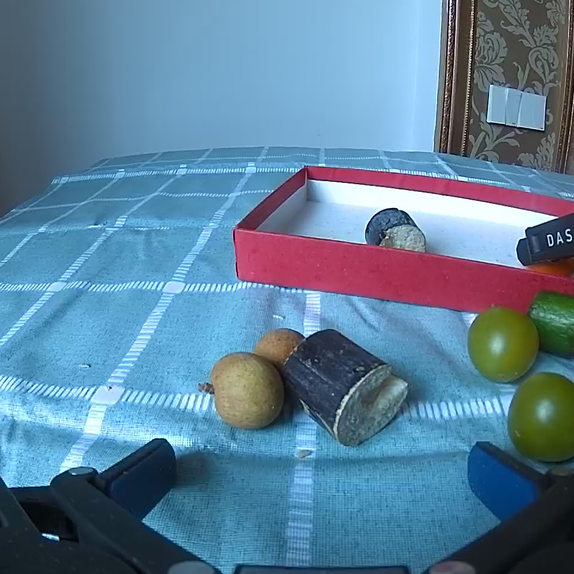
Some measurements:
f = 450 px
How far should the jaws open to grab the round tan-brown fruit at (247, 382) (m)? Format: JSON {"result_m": 0.026}
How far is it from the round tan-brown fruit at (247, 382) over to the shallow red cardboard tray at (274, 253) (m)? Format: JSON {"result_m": 0.115}
